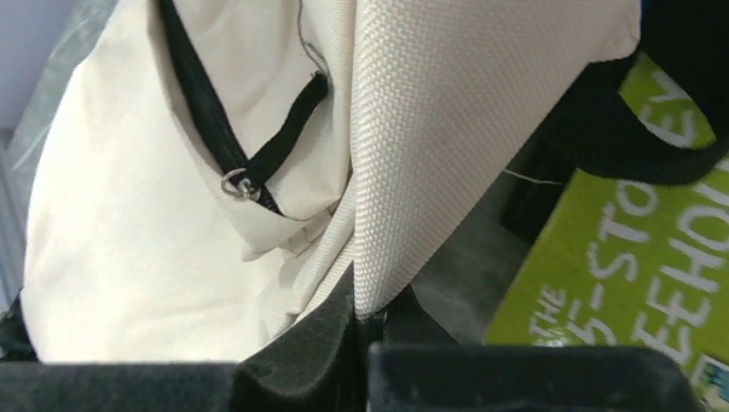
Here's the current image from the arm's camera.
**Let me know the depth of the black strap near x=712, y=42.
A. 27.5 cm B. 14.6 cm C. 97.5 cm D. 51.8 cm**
B. 14.6 cm

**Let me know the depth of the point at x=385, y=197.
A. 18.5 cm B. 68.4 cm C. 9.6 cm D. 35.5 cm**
C. 9.6 cm

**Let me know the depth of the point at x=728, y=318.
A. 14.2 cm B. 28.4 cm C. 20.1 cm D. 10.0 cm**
A. 14.2 cm

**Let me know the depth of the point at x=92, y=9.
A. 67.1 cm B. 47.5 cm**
B. 47.5 cm

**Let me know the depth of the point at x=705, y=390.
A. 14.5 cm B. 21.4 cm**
A. 14.5 cm

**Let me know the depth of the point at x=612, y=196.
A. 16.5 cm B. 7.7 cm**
A. 16.5 cm

